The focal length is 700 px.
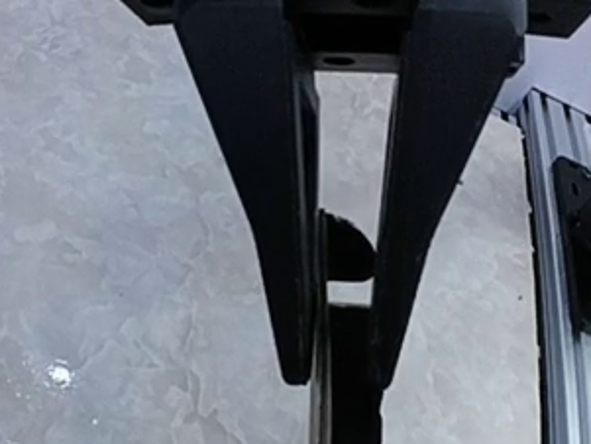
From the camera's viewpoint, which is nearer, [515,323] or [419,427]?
[419,427]

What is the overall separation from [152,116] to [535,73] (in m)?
0.422

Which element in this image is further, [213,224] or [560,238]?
[560,238]

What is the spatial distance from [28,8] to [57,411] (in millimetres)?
355

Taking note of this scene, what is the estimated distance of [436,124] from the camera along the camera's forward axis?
0.380 feet

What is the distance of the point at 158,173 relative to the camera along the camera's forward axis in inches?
17.70

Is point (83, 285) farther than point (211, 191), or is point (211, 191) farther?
point (211, 191)

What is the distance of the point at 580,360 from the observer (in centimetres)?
46.0

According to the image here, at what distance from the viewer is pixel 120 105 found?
0.482 m

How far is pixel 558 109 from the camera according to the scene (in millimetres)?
700

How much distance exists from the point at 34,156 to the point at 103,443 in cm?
19.9

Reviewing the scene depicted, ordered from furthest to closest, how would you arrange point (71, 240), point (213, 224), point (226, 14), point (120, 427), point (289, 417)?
point (213, 224) > point (71, 240) > point (289, 417) > point (120, 427) > point (226, 14)

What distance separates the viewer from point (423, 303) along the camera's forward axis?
0.448 m

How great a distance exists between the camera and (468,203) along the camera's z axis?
537 mm

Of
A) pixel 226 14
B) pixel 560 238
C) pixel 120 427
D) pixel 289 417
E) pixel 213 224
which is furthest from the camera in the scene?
pixel 560 238

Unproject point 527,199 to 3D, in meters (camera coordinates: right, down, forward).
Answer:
(0.197, -0.021, 0.570)

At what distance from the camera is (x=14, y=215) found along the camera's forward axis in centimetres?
39.1

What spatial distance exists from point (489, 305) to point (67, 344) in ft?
0.927

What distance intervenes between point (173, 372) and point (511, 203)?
0.329 meters

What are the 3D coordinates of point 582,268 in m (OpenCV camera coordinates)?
(0.224, 0.033, 0.512)

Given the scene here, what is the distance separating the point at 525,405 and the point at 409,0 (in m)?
0.366

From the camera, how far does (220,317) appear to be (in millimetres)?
390

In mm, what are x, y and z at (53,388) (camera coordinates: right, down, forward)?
(-122, 82, 329)
